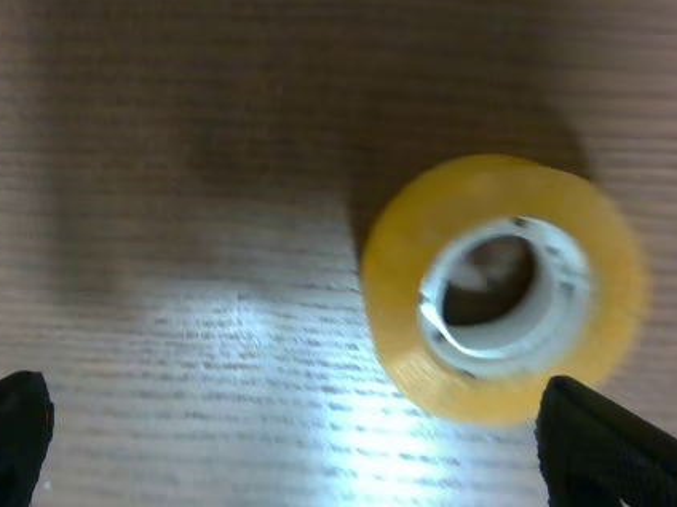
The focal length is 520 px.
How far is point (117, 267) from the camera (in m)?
0.124
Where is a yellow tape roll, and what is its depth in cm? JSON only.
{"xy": [471, 372], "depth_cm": 11.0}
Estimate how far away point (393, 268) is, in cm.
10.9
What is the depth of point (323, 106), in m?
0.113
